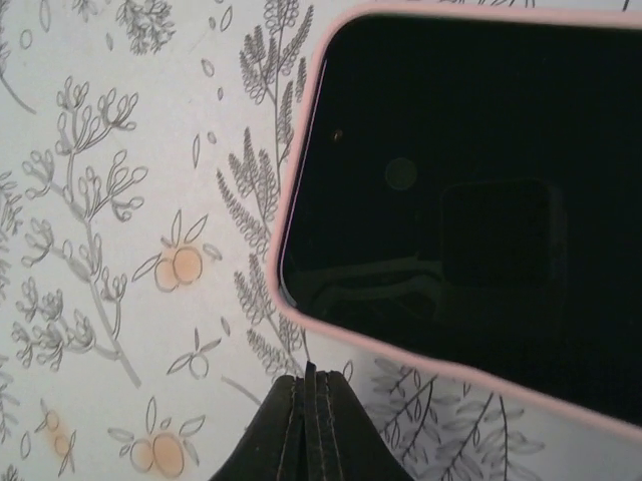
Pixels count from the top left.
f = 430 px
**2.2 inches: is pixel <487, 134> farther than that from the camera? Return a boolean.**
true

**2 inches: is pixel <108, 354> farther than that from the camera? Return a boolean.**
true

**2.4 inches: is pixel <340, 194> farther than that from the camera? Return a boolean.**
true

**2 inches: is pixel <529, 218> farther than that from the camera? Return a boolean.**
true

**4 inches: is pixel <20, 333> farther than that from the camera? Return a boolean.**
true

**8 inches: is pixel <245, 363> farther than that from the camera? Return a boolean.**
false

